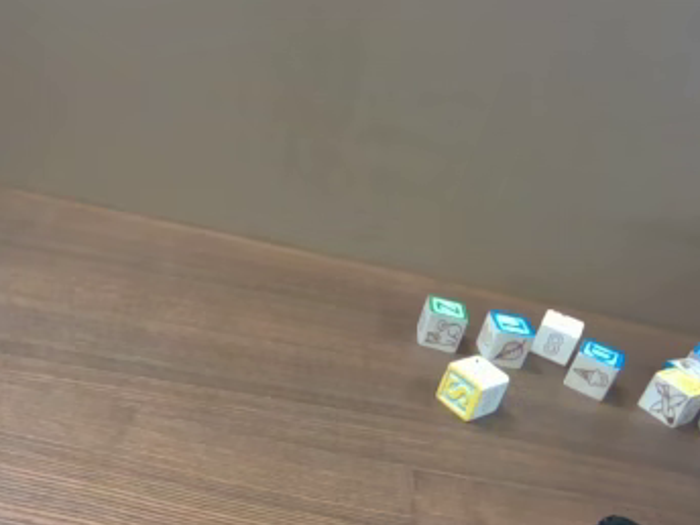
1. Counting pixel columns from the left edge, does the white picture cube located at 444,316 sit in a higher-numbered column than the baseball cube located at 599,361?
No
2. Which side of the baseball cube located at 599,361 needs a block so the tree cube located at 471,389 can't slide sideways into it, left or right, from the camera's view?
Left
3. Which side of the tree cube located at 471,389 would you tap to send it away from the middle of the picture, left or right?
Left
